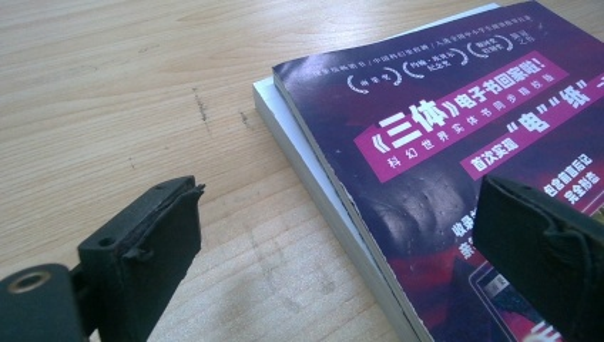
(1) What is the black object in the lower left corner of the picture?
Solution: It is one of the gripper's fingers.
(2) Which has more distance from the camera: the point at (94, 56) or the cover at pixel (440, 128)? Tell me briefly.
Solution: The point at (94, 56) is further.
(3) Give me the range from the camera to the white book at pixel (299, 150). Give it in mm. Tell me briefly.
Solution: Close to 140 millimetres.
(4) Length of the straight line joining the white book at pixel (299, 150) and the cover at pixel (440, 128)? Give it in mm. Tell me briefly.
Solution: About 65 millimetres.
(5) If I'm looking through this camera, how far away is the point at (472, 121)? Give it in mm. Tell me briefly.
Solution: Estimated at 143 millimetres.
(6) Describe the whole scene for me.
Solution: A dark purple book with Chinese writing and bright pink bands lies on a pale wooden surface, with a light-coloured edge showing beneath it. Two black gripper fingers reach in from the left and right, and the wood has a few dark scuff marks.
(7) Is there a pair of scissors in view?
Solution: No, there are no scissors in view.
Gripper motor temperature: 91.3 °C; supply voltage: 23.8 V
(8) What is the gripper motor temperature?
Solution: 91.3 °C
